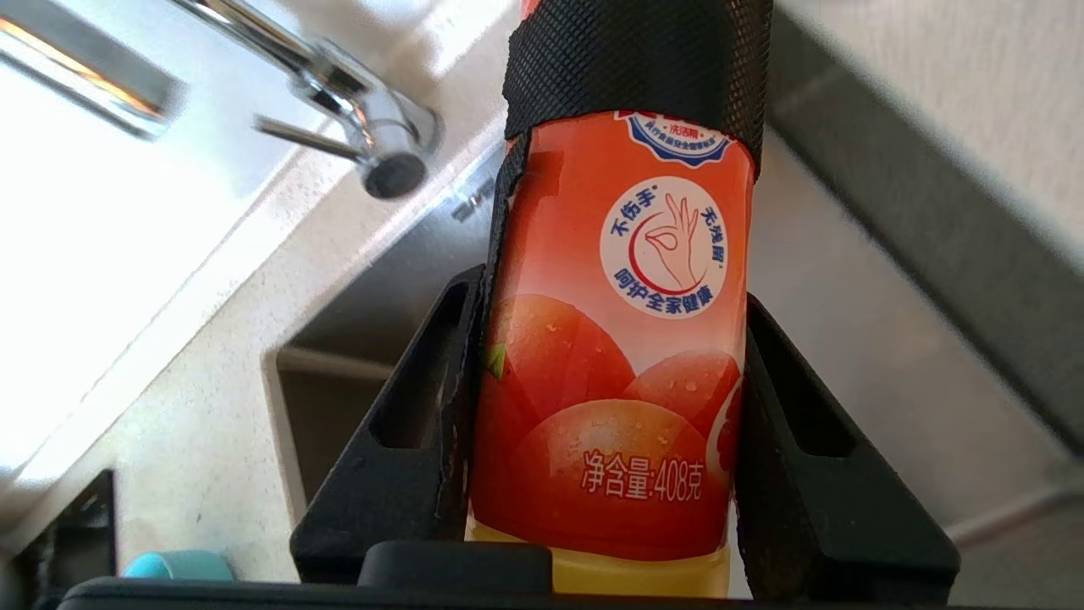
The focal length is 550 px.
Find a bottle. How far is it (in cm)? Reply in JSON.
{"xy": [615, 341], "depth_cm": 9.1}
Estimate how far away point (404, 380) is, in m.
0.101
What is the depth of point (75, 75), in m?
0.345
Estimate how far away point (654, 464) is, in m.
0.089
